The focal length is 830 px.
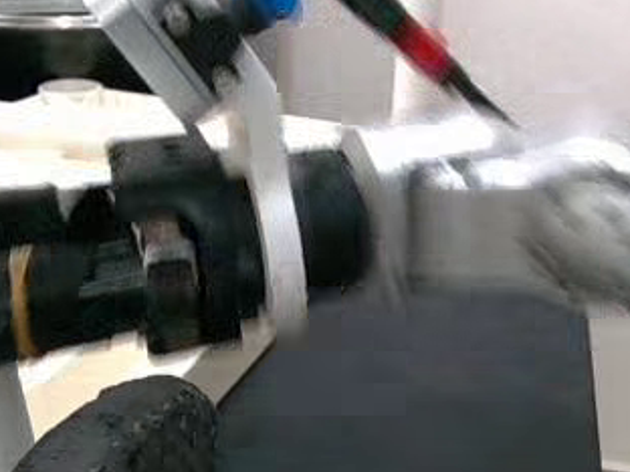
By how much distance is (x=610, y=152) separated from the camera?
244 millimetres

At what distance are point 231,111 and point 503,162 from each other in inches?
3.24

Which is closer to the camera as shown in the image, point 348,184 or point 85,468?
point 85,468

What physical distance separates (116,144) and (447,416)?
23.1 cm

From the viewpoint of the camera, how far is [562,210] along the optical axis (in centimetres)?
24.2

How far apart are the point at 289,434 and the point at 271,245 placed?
188 mm

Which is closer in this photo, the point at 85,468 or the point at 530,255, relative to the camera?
the point at 85,468

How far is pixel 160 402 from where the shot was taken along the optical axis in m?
0.088

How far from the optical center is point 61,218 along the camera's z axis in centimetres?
27.7

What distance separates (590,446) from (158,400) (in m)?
0.362

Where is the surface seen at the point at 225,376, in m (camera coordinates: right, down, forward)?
(-0.046, 0.073, 0.421)

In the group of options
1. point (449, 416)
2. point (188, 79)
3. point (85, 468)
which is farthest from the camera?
point (449, 416)

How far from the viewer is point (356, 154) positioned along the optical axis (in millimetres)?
261

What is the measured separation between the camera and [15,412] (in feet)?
0.906

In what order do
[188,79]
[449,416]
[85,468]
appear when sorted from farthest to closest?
[449,416] → [188,79] → [85,468]

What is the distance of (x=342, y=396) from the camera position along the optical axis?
1.409 ft

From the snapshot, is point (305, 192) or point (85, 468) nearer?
point (85, 468)

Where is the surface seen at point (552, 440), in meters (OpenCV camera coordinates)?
(0.121, 0.106, 0.403)

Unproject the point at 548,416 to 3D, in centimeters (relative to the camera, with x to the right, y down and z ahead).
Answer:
(12.4, 9.7, 42.1)

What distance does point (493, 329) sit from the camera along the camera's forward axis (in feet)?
1.633

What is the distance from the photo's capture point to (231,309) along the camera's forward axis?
0.245 metres

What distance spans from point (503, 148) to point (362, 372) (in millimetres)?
223

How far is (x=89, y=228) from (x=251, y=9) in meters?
0.092
